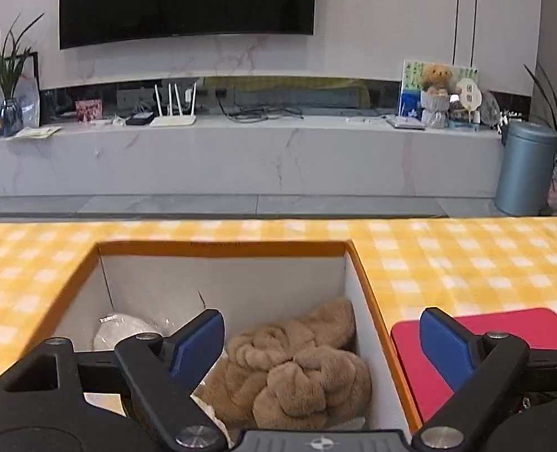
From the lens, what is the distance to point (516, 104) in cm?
187.8

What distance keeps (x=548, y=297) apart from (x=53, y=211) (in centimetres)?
187.5

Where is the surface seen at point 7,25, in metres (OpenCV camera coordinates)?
(-1.495, -1.047, 1.702)

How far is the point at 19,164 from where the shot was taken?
70.61 inches

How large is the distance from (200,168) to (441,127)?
110.9 cm

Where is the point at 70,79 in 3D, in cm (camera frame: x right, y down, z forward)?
(-108.7, -73.5, 185.7)

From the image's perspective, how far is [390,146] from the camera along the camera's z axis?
5.717 feet

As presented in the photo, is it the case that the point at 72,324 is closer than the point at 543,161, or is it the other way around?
the point at 72,324

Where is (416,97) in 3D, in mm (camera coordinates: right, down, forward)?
(653, -620, 1857)

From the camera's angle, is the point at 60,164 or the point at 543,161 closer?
the point at 543,161

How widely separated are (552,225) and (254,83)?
60.79 inches

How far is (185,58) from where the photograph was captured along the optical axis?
1824 millimetres

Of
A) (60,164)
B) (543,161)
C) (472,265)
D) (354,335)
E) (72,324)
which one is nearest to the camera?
(72,324)

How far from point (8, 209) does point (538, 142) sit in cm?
245.4

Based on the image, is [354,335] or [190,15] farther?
[190,15]

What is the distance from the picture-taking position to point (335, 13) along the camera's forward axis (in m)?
1.724

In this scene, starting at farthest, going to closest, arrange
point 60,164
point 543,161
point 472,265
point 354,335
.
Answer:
point 60,164 > point 543,161 > point 472,265 > point 354,335

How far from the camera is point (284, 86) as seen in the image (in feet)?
6.207

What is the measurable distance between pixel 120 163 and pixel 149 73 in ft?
1.517

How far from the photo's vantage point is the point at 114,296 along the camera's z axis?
35.2 cm

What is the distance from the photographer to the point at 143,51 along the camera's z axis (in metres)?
1.804

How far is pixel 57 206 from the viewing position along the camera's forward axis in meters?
1.755

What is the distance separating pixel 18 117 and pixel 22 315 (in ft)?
6.112
